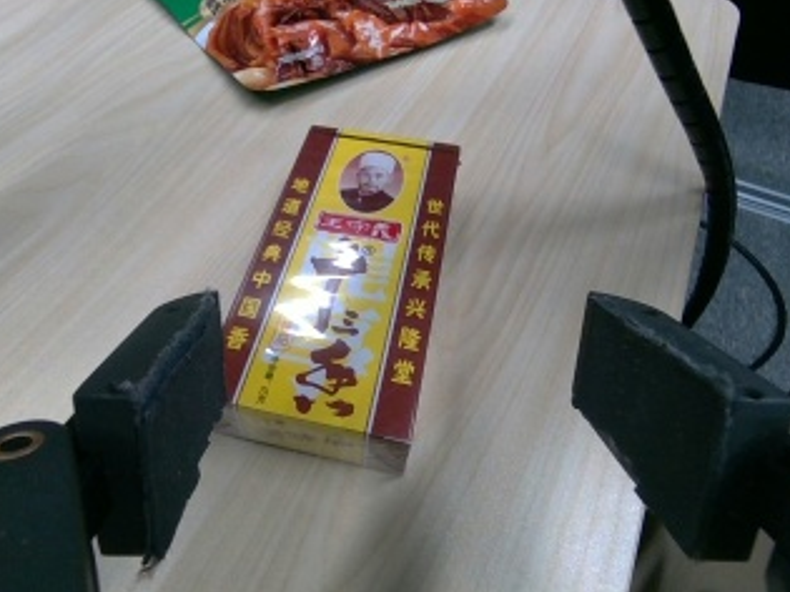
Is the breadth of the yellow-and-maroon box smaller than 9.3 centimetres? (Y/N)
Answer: Y.
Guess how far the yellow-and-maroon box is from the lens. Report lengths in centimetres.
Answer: 16.2 centimetres.
